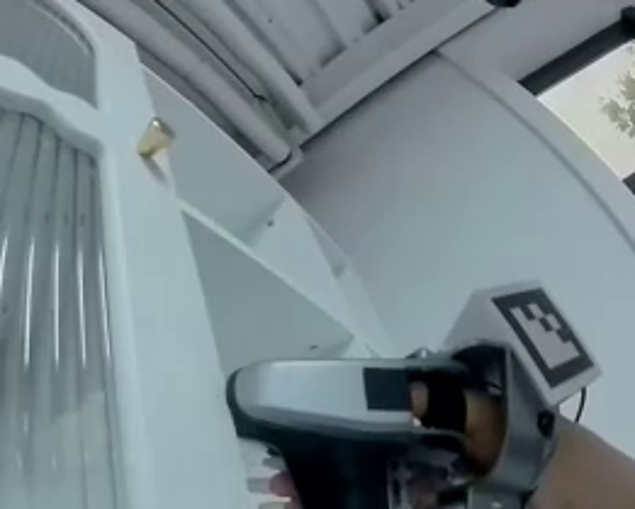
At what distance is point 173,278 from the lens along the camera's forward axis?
0.585 ft

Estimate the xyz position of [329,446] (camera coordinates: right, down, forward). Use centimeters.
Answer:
(1.1, 9.3, 17.2)

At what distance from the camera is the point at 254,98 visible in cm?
137.6

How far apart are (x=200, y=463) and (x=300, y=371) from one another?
0.190ft

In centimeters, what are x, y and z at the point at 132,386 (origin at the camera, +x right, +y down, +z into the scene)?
(-6.8, 4.8, 12.1)

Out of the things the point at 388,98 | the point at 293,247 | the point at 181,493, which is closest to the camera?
the point at 181,493

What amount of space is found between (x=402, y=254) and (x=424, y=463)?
3.868ft

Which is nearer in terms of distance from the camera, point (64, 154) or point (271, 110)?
point (64, 154)

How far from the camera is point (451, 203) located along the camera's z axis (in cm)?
133.8

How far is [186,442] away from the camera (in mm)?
124

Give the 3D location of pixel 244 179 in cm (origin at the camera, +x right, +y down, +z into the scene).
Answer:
(-12.5, -13.8, 68.0)

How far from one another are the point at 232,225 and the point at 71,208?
576mm

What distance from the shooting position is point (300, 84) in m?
1.741

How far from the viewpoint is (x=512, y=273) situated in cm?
114.9

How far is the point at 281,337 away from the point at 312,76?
1.530 m

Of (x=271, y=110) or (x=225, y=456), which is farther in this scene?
(x=271, y=110)

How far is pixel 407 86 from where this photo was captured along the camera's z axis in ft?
5.458

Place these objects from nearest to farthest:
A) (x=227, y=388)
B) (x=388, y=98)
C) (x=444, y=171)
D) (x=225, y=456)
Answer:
(x=225, y=456)
(x=227, y=388)
(x=444, y=171)
(x=388, y=98)

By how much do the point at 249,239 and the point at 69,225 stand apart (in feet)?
1.959

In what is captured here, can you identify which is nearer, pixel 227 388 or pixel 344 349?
pixel 227 388

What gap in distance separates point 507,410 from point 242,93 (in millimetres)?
1322

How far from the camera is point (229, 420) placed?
5.82 inches

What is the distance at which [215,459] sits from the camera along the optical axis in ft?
0.423
